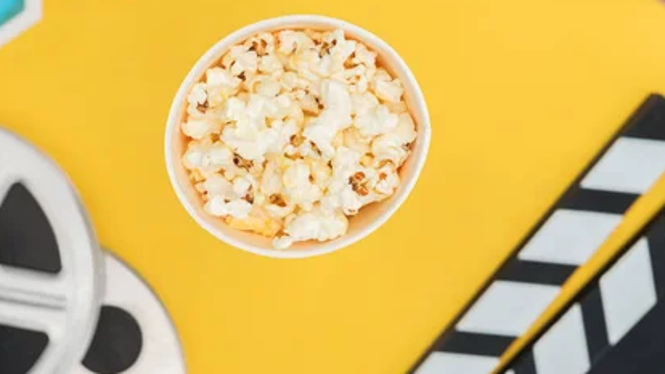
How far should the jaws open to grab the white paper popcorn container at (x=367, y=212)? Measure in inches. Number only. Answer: 4.6
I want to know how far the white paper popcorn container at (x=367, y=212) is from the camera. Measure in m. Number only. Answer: 0.530
